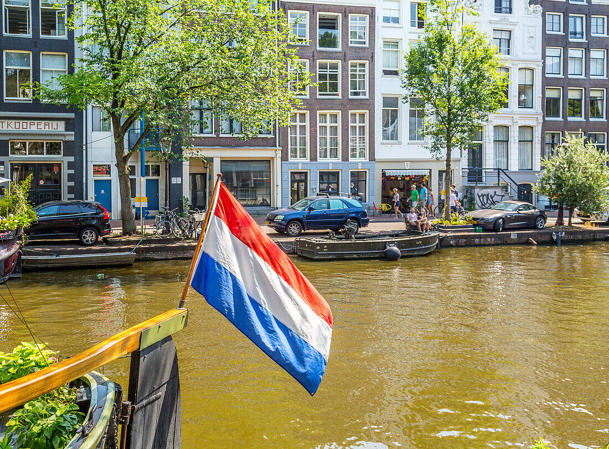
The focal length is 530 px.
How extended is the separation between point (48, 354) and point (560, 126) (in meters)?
40.3

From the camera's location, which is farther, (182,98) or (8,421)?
(182,98)

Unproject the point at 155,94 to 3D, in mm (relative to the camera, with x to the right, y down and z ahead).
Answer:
(-4797, -4174, 17047)

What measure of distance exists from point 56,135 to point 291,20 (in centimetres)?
1518

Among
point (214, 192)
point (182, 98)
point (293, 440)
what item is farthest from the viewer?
point (182, 98)

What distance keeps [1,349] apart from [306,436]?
18.1ft

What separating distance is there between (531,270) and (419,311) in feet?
22.9

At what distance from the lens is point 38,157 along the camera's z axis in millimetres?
26547

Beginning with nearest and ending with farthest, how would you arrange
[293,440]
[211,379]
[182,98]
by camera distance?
[293,440]
[211,379]
[182,98]

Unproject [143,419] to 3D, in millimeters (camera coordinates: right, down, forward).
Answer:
(-1071, 1304, 3531)

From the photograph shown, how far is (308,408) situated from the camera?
6480mm

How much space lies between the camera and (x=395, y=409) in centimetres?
643

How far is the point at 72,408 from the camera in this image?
325 centimetres

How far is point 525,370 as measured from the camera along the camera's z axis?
7.66 meters

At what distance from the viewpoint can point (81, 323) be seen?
33.0 ft

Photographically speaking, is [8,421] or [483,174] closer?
[8,421]

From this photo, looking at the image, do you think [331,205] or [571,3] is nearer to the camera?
[331,205]

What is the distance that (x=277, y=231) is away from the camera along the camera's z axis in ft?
71.1

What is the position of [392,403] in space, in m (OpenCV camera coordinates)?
(1.09, 2.23, 6.59)

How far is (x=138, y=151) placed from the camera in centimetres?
2888

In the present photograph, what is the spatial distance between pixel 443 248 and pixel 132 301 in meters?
13.4

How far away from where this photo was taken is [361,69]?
33.7 m

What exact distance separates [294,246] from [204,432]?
44.1 feet
